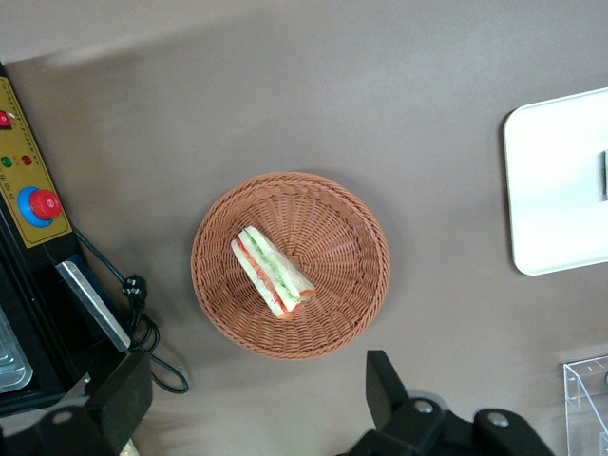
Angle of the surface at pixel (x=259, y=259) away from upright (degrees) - 44 degrees
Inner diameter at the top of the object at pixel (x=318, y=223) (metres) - 0.274 meters
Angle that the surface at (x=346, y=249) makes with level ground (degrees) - 0 degrees
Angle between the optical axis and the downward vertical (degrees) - 14 degrees
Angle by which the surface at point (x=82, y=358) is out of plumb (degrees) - 2 degrees
